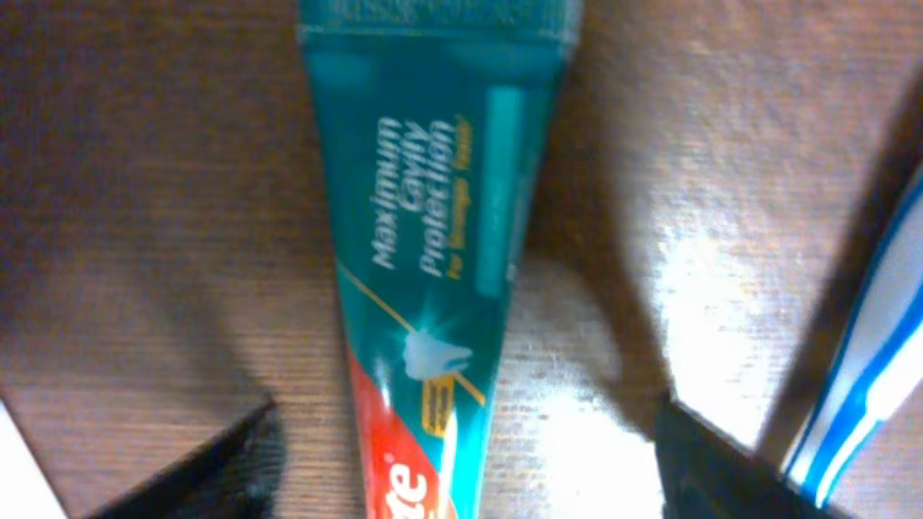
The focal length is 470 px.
Fingertips: closer than 10 cm to the slim blue-and-white toothbrush at (876, 369)?
Answer: Yes
